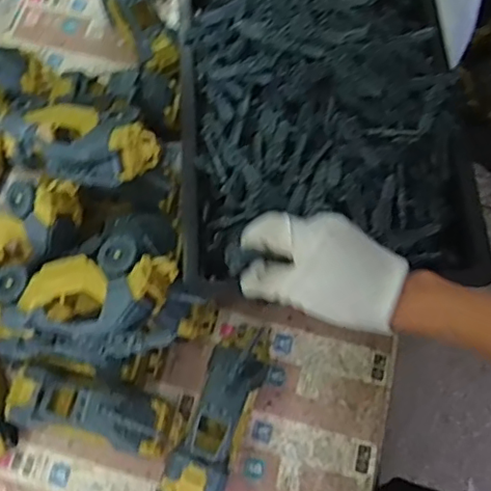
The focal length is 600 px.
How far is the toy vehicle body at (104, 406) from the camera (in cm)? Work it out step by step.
Opposite edges: (6, 393), (180, 432)
Physical span: about 17.7 cm
Apparent span = sqrt((180 - 6)^2 + (432 - 393)^2) = 178 px
Distance from the camera = focal length * physical span / apparent span = 600 * 17.7 / 178 = 59.7 cm
